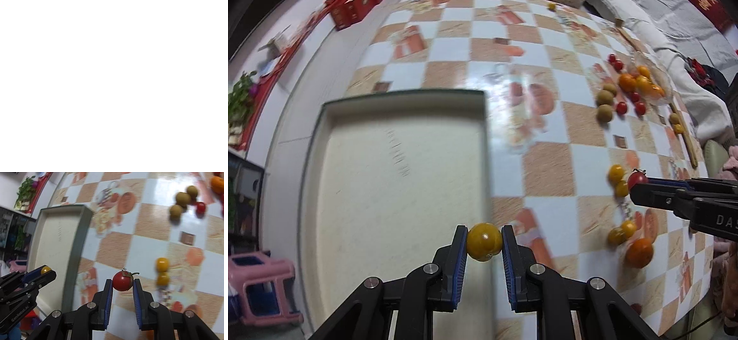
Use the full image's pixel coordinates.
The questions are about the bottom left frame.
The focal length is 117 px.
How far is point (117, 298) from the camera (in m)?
0.20
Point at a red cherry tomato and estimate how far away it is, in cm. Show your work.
Pixel: (122, 281)
Edge pixels: (117, 290), (128, 271)
Span in the image = √((128 - 117)² + (290 - 271)²) = 22 px
Actual span ≈ 2.4 cm
Depth = focal length × actual span / span in the image = 117 × 2.4 / 22 = 12.8 cm
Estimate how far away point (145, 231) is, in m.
0.20
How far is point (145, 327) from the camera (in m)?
0.06
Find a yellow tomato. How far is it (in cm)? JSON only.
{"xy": [45, 270], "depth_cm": 17.2}
